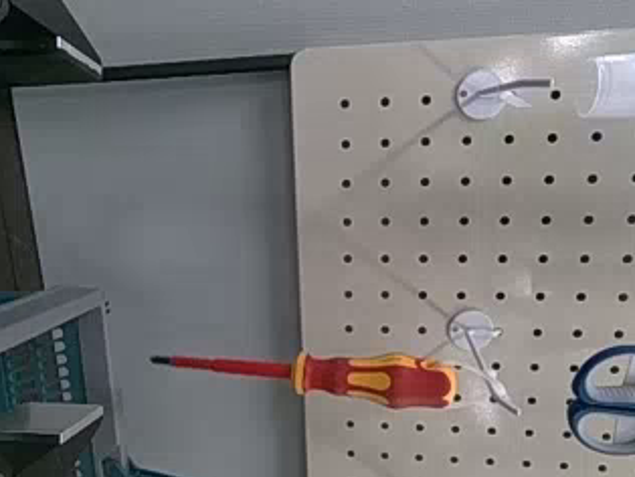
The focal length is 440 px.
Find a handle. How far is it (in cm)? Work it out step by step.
Location: (401, 380)
Edge pixels: (294, 380), (456, 380)
Span in the image = 456 − 294 = 162 px
Physical span ≈ 9.7 cm
Distance from the camera = focal length × physical span / span in the image = 440 × 9.7 / 162 = 26.3 cm
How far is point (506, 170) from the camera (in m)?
0.311
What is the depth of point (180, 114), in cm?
36.4
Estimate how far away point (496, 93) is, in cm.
29.8
